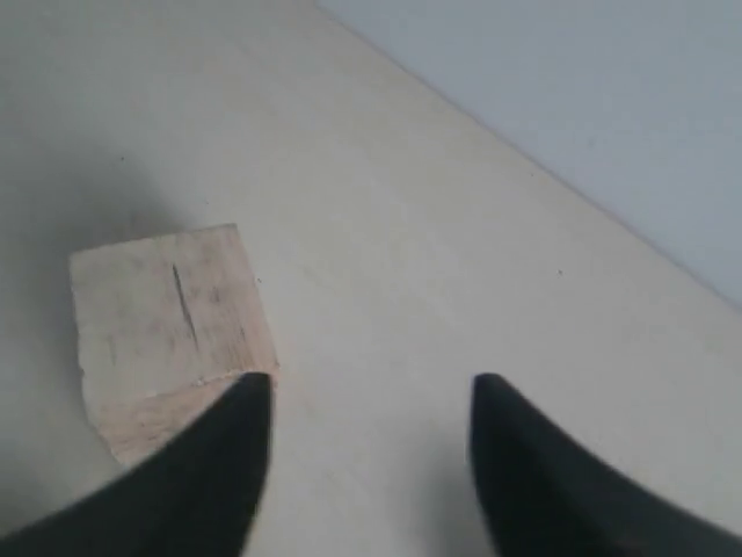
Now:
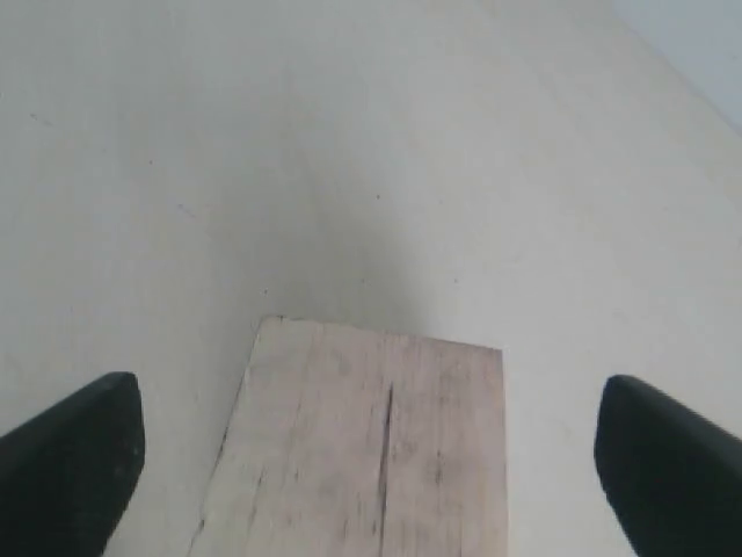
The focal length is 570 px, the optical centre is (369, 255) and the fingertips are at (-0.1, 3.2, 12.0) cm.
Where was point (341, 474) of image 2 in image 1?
[159, 319]
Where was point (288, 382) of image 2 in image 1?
[104, 285]
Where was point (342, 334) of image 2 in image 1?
[130, 247]
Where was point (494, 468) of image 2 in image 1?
[247, 282]
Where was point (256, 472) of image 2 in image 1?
[106, 336]
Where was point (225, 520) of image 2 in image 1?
[97, 365]
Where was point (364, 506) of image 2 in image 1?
[179, 328]
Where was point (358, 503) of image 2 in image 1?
[175, 328]
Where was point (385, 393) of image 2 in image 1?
[171, 270]
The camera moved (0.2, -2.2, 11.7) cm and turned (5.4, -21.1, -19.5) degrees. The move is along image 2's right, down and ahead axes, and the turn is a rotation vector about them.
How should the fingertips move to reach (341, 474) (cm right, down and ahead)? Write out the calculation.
Match in image 1: (159, 319)
Lens distortion: small
Without the rotation = (159, 319) rotated by (-5.4, 21.1, 19.5) degrees = (356, 332)
Shift in y = 332 - 474 = -142 px
Pixels from centre = 332 - 255 = 77 px
Depth = (focal length * move down - pixels from centre * move ahead) / shift = (570 * (-2.2) - 77 * 11.7) / (-142) = (-1254 - 900.9) / (-142) = -2154.9 / (-142) = 15.2 cm
Right of the camera = (x - centre x) * depth / focal length = (341 - 369) * 15.2 / 570 = -0.7 cm
Down from the camera = (y - centre y) * depth / focal length = (474 - 255) * 15.2 / 570 = 5.8 cm
Offset = (right, down, depth) - fingertips = (-0.7, 5.8, 15.2) - (-0.1, 3.2, 12.0) = (-0.6, 2.6, 3.2) cm
Between the fingers? no
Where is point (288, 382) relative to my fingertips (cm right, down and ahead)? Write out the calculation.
Match in image 1: (104, 285)
Lens distortion: small
Without the rotation = (104, 285) rotated by (-5.4, 21.1, 19.5) degrees = (323, 285)
Shift in y = 285 - 382 = -97 px
Pixels from centre = 285 - 255 = 30 px
Depth = (focal length * move down - pixels from centre * move ahead) / shift = (570 * (-2.2) - 30 * 11.7) / (-97) = (-1254 - 351) / (-97) = -1605 / (-97) = 16.5 cm
Right of the camera = (x - centre x) * depth / focal length = (288 - 369) * 16.5 / 570 = -2.3 cm
Down from the camera = (y - centre y) * depth / focal length = (382 - 255) * 16.5 / 570 = 3.7 cm
Offset = (right, down, depth) - fingertips = (-2.3, 3.7, 16.5) - (-0.1, 3.2, 12.0) = (-2.2, 0.5, 4.5) cm
Between the fingers? no
